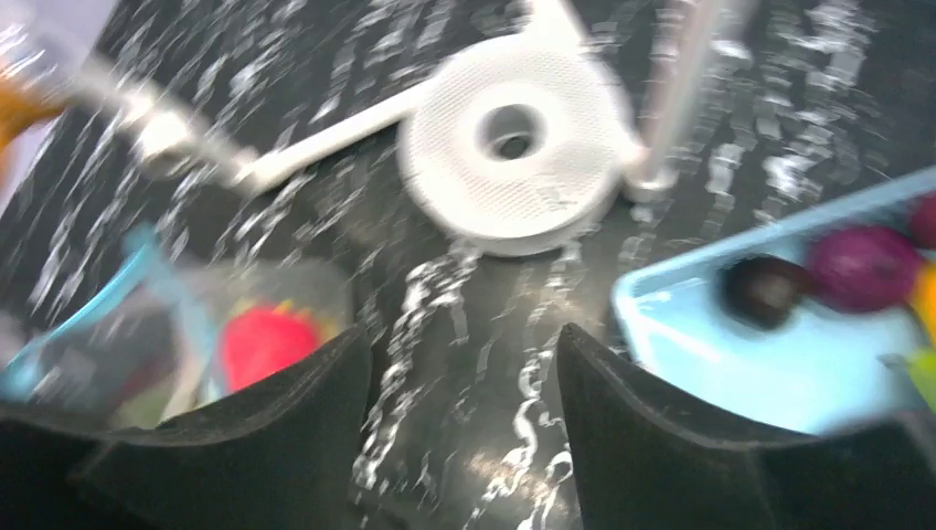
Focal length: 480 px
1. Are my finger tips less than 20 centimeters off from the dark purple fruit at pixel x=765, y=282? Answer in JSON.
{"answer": false}
